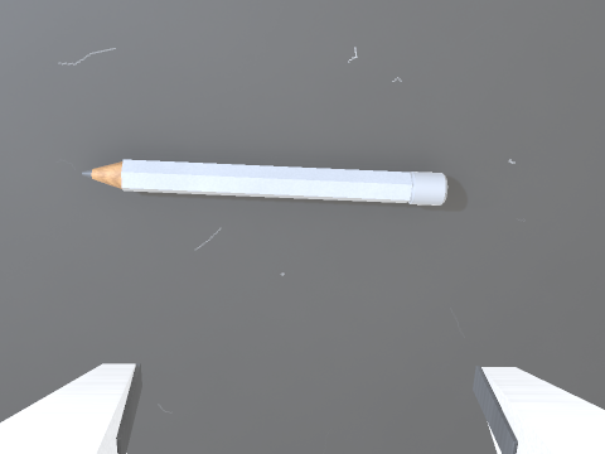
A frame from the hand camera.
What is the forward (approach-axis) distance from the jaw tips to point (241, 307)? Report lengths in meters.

0.110

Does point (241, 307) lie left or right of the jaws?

left

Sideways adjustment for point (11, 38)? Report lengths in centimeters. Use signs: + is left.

+8.5

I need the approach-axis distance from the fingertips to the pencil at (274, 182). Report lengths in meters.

0.101

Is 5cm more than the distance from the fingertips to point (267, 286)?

Nope.

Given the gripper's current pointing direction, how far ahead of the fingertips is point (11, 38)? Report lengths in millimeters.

109

